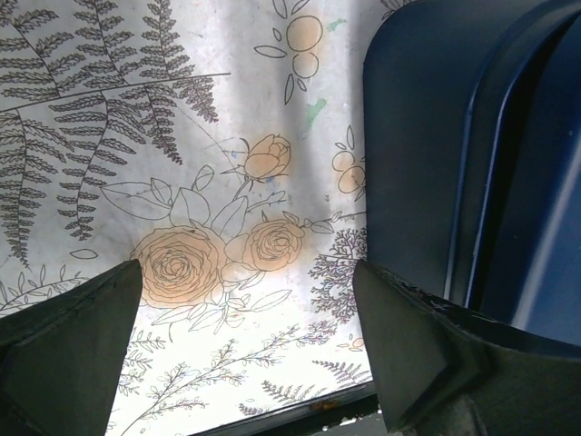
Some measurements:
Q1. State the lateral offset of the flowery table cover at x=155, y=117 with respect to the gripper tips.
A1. 3.1 centimeters to the left

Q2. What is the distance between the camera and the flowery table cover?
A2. 12.9 centimeters

